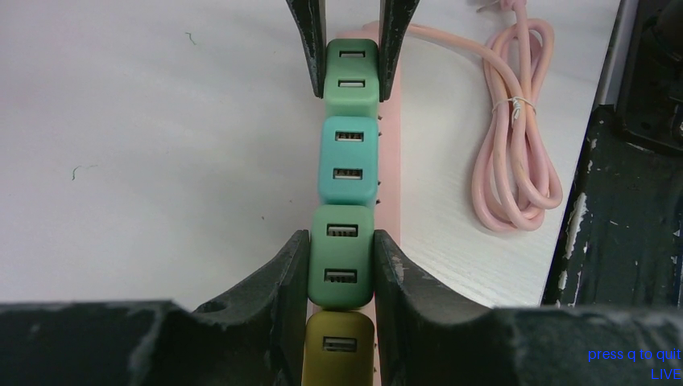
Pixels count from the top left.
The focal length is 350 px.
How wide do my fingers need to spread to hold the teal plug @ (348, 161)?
0.024 m.
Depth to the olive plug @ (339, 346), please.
0.124 m.
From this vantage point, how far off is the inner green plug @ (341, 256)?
0.134 m.
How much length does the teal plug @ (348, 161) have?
0.040 m.
